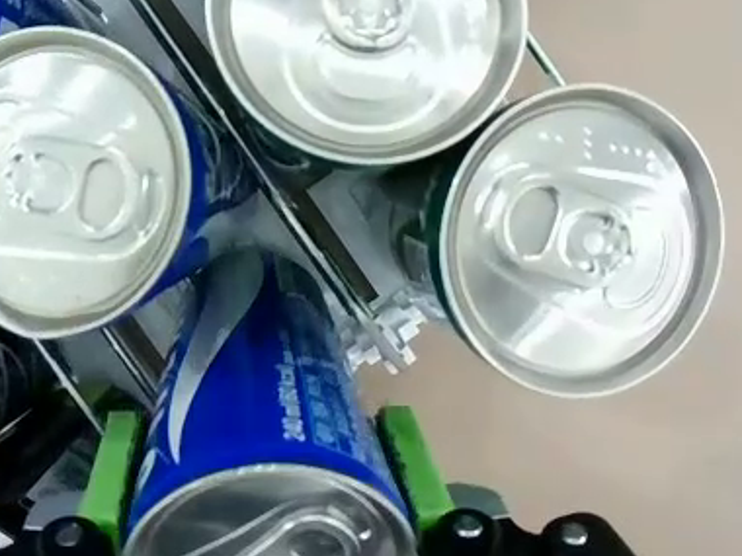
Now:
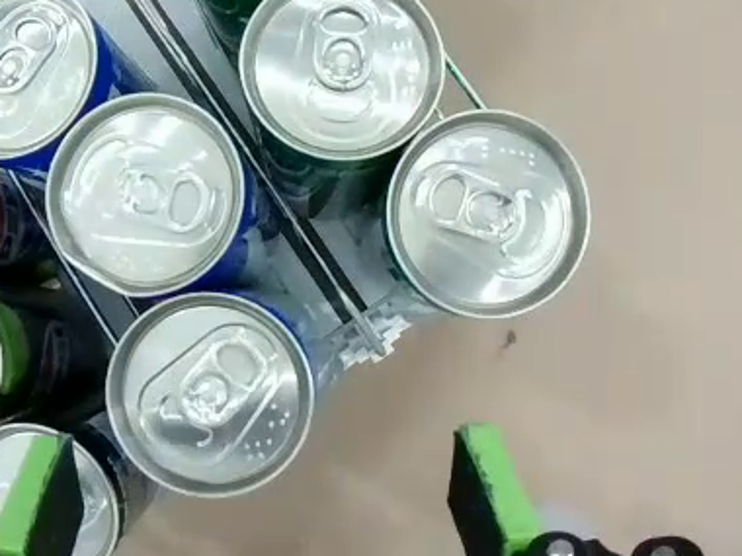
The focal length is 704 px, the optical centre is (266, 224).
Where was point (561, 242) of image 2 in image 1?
[682, 277]
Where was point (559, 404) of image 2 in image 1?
[603, 402]
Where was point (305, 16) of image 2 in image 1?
out of view
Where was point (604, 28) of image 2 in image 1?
out of view
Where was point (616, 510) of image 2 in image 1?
[658, 516]
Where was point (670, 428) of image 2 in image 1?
[723, 425]
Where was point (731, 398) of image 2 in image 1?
out of view
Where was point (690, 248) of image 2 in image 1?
out of view
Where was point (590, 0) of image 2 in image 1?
out of view
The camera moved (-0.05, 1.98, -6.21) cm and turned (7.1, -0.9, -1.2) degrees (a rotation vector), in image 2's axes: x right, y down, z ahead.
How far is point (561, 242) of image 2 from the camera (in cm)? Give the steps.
Same point in image 1: (682, 277)
Lens distortion: too large to triangulate
Depth by eye ≈ 16.7 cm
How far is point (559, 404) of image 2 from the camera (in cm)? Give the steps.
Same point in image 1: (603, 402)
Lens distortion: too large to triangulate
Depth by eye ≈ 29.8 cm
